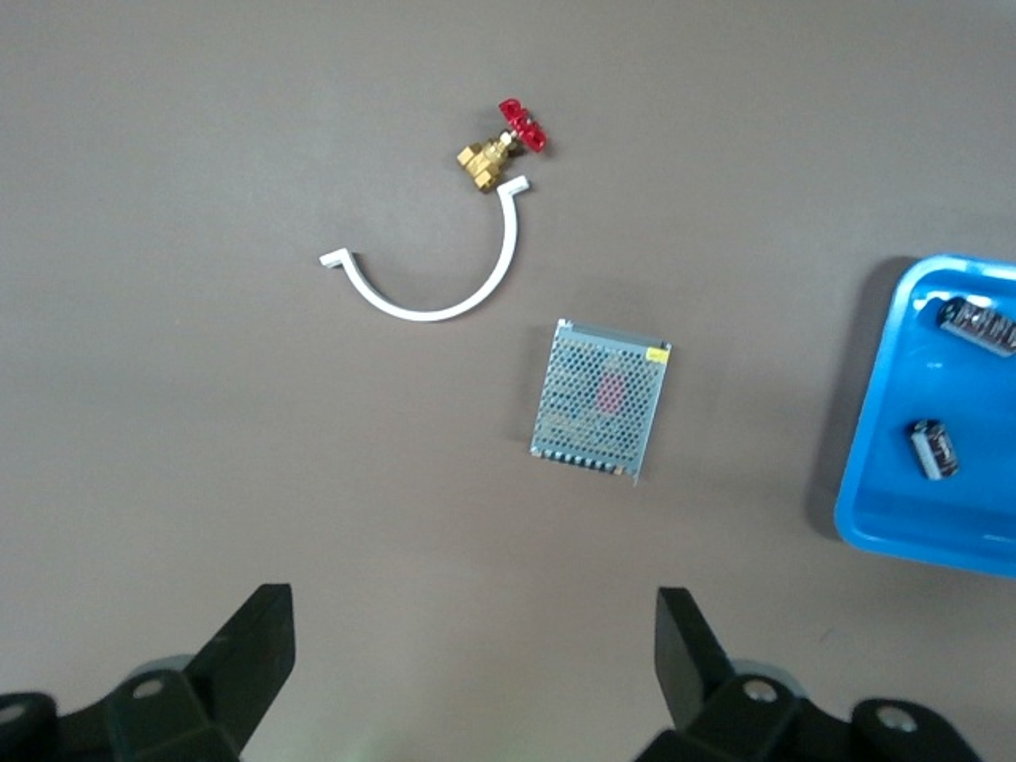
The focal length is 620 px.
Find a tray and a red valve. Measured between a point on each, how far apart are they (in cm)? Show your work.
Tray: pixel (929, 373), depth ≈ 54.5 cm
Red valve: pixel (531, 134), depth ≈ 50.3 cm
Difference in the image plane ≈ 40.8 cm
Depth difference = 54.5 − 50.3 = 4.2 cm
Distance = √(difference in the image plane² + depth difference²) = √(40.8² + 4.2²) = 41.0 cm
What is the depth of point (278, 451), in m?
0.612
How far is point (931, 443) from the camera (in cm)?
52.8
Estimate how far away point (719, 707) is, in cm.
10.1
